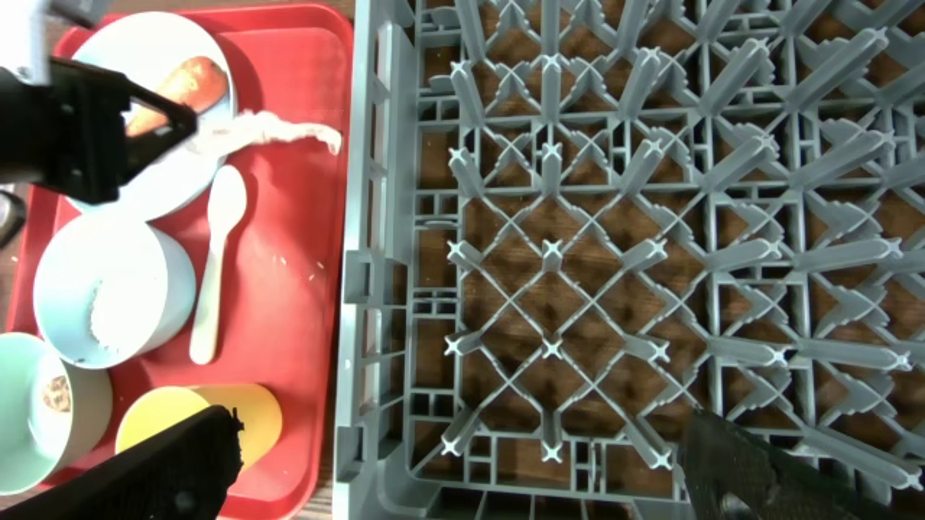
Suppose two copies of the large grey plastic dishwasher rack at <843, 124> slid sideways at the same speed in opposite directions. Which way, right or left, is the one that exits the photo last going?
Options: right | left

left

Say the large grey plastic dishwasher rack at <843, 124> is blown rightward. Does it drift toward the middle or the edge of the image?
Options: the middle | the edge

the edge

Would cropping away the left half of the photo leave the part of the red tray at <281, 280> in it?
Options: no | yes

no

